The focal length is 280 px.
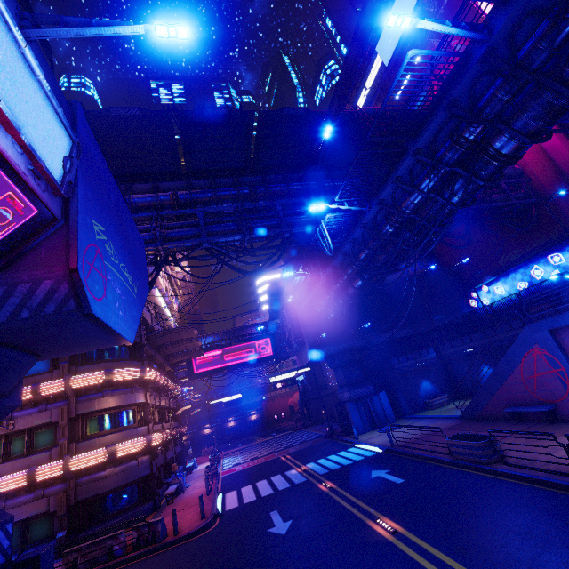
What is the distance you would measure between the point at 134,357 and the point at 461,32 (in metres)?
25.8

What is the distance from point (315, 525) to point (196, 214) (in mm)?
16337

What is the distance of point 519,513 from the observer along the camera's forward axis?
26.7 feet

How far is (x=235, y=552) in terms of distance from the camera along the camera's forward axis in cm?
1072

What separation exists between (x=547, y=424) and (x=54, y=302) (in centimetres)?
2061

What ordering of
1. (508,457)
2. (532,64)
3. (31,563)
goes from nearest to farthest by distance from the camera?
(31,563) → (532,64) → (508,457)

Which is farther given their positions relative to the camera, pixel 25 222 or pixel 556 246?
pixel 556 246

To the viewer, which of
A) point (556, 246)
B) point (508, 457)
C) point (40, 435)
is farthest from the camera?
point (556, 246)

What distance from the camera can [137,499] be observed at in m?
18.9

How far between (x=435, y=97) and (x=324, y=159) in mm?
10809

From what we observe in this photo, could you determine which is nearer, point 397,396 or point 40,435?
point 40,435

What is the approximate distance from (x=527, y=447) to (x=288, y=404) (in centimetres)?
5767

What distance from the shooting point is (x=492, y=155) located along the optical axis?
1073 cm

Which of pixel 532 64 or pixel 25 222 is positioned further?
pixel 532 64

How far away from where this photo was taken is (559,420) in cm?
1400

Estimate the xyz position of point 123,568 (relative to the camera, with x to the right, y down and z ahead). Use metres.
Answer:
(-6.90, 12.15, 12.17)

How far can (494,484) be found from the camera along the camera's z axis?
10.2m

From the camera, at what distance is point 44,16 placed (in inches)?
233

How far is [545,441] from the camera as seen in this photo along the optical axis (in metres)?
12.1

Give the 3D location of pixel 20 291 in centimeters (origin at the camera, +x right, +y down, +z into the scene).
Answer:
(-547, 14, 590)

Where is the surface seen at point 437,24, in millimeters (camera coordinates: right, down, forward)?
(4150, -7038, 7699)

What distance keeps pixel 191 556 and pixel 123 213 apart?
1392 cm

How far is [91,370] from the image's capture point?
19.3 metres
